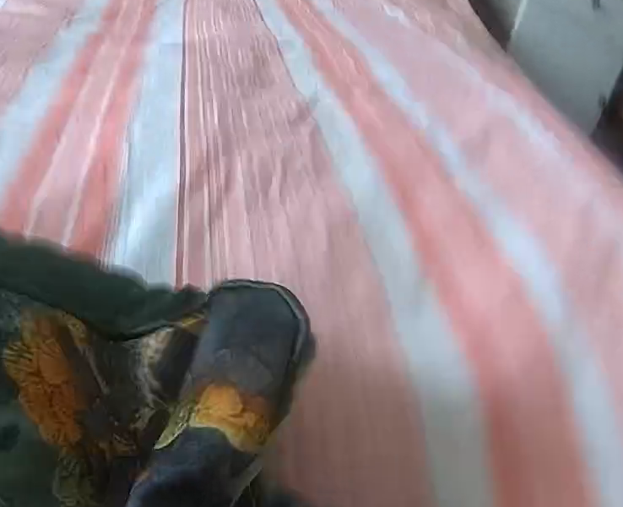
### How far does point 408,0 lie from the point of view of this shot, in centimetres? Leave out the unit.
83.3

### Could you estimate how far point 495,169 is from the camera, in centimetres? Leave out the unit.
34.8

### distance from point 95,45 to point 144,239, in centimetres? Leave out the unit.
25.5

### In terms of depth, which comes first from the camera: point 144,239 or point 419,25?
point 144,239

